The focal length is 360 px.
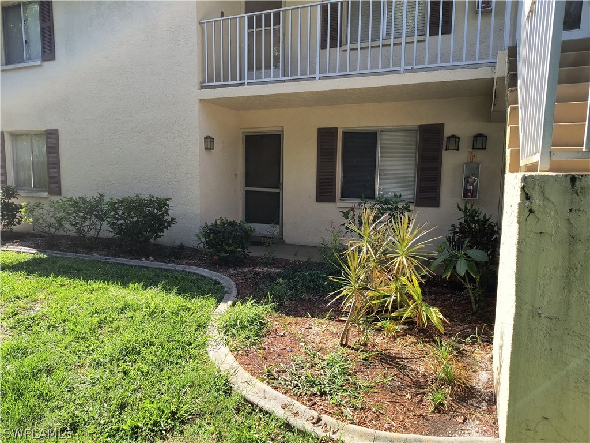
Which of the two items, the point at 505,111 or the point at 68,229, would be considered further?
the point at 68,229

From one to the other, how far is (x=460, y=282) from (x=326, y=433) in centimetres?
328

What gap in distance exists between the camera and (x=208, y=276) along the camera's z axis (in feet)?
17.8

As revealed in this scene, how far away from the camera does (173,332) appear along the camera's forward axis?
11.4 ft

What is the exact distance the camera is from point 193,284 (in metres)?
4.95

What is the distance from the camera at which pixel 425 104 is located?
646 cm

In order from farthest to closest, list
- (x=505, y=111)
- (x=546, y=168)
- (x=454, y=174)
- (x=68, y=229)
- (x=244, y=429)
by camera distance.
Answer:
(x=68, y=229) > (x=454, y=174) > (x=505, y=111) > (x=244, y=429) > (x=546, y=168)

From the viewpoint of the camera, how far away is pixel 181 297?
14.5 feet

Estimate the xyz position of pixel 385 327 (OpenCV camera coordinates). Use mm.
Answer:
(865, 1014, 3447)

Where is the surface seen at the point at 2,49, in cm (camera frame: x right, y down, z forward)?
(-708, -415, 875)

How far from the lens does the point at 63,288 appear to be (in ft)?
15.5

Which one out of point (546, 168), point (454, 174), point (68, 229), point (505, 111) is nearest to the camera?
point (546, 168)

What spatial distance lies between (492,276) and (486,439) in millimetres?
2475

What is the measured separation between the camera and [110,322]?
374 cm

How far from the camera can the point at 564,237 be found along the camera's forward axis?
5.67 ft

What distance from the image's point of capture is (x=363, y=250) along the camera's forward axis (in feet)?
10.8

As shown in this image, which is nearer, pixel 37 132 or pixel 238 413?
pixel 238 413

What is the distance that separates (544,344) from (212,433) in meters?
2.01

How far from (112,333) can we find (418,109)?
5892 mm

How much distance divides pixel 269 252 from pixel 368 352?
131 inches

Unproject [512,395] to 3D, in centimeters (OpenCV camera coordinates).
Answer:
(114, 91, 190)

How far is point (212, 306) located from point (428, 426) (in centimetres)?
260

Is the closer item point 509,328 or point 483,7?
point 509,328
